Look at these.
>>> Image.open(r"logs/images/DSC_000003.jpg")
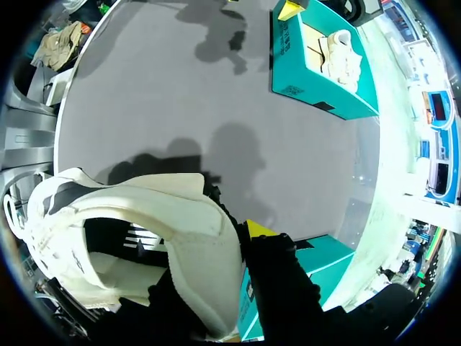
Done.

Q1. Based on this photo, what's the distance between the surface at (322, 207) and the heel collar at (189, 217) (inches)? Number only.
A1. 17.5

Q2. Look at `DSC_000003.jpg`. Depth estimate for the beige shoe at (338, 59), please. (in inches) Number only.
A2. 11.2

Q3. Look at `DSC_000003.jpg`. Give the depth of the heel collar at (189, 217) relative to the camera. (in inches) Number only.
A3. 3.1

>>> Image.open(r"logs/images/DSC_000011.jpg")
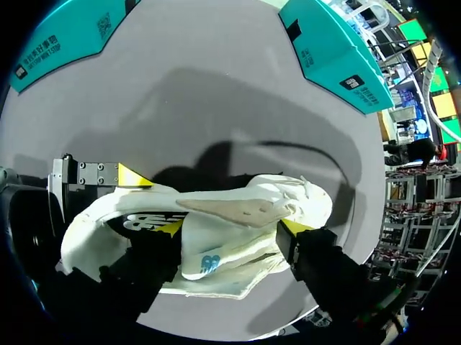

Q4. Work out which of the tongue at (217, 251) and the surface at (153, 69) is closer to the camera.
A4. tongue at (217, 251)

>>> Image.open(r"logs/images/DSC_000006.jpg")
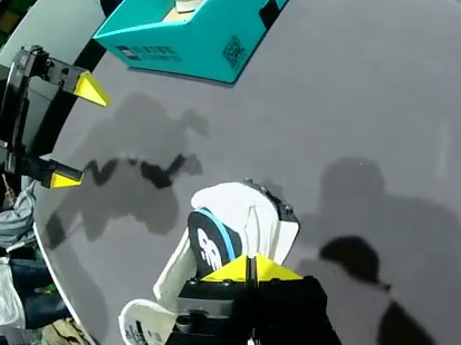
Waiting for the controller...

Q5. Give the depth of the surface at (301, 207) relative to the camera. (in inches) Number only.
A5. 10.4

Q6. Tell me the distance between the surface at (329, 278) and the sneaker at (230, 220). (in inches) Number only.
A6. 5.5

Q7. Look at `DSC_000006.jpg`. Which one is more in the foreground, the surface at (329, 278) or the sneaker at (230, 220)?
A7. sneaker at (230, 220)

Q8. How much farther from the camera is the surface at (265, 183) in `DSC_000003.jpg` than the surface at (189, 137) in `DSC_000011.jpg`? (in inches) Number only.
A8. 6.9

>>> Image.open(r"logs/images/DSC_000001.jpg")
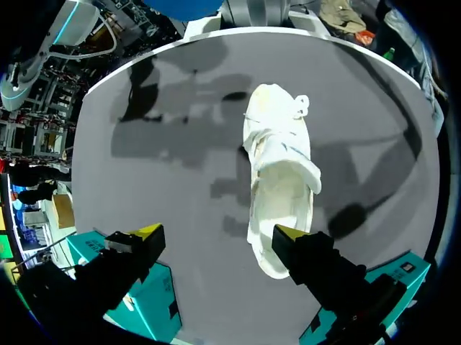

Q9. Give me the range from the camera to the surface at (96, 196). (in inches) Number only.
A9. 14.8

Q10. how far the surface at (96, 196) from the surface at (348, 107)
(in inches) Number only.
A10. 29.4

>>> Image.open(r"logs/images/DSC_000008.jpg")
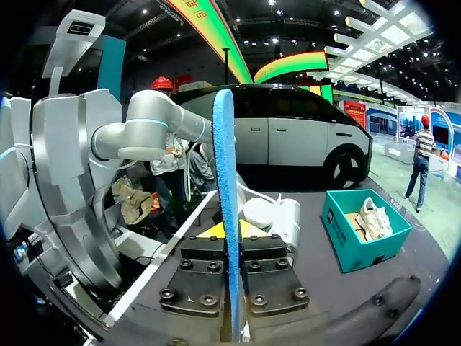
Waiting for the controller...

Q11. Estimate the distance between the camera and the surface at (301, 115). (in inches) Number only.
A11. 93.3

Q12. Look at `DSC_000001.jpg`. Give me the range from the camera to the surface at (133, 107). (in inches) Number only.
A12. 13.5

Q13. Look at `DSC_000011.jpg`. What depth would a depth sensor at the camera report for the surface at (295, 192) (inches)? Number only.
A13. 5.4

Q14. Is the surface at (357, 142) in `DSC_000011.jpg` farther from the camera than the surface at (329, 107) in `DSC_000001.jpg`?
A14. Yes

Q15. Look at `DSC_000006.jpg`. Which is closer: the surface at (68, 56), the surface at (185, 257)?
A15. surface at (185, 257)

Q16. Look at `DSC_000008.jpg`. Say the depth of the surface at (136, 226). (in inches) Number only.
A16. 55.2

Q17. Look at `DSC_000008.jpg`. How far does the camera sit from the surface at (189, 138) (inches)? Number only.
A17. 19.6

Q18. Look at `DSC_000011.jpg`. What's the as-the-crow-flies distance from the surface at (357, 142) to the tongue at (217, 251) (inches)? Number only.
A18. 17.7

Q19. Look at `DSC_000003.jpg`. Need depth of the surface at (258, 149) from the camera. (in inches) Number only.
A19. 13.3

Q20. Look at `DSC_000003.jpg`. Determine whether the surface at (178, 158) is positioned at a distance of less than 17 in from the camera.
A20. Yes

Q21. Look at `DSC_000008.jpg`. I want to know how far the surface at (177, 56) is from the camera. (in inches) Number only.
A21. 161.4

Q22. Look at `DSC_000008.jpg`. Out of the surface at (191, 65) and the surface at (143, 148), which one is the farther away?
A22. surface at (191, 65)

